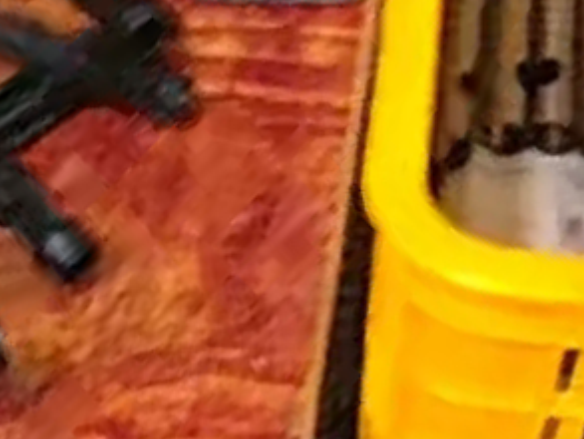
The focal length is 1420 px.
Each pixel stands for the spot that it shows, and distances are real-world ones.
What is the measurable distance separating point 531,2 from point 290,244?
368mm

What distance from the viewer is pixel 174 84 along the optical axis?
57.7 cm

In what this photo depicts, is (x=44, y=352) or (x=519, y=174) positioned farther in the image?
(x=519, y=174)

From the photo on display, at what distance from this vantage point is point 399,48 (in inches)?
18.34

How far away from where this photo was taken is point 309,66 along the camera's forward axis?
0.60m

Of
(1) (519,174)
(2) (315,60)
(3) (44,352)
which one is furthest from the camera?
(1) (519,174)

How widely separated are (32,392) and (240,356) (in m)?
0.07

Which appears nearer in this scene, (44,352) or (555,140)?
(44,352)

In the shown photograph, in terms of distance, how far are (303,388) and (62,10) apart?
20.3 cm

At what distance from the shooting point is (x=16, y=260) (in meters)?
0.52

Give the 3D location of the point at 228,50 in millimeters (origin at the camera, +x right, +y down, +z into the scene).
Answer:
(-27, -71, 596)

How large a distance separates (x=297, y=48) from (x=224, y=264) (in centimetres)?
11.9

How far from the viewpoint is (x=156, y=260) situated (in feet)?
1.73

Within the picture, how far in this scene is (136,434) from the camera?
18.93 inches

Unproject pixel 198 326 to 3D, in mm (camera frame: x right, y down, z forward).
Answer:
(-33, 38, 511)

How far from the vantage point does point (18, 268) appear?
51.6 centimetres

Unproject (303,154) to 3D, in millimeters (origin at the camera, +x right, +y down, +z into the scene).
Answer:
(5, -26, 567)

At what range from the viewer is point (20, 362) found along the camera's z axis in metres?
0.49

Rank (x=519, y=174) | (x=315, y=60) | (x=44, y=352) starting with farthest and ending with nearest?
(x=519, y=174)
(x=315, y=60)
(x=44, y=352)

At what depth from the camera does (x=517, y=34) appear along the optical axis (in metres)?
0.82

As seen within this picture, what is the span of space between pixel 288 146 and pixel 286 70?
4.1cm

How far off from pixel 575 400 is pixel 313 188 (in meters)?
0.14
